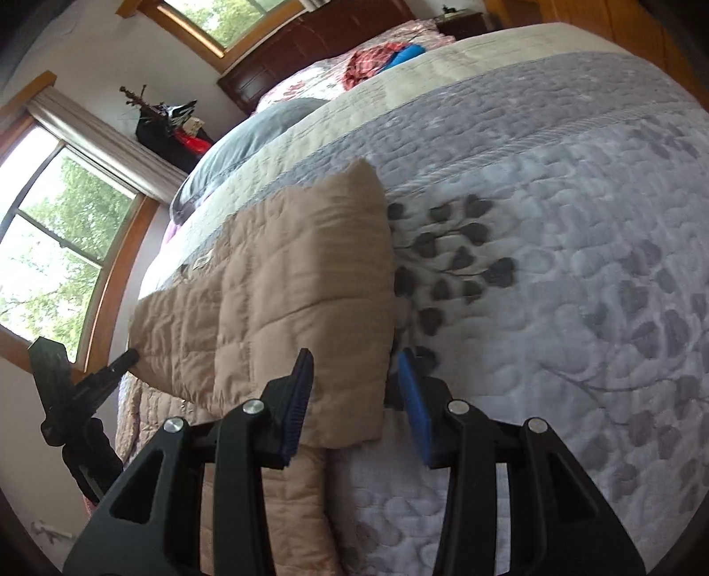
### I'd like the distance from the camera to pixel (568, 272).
127 millimeters, roughly.

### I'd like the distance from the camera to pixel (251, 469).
51 millimeters, roughly.

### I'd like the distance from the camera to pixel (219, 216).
475 millimeters, roughly.

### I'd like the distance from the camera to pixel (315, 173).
316 millimeters, roughly.

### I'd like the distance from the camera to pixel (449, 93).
239 millimeters, roughly.

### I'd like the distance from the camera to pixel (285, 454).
64 millimeters, roughly.

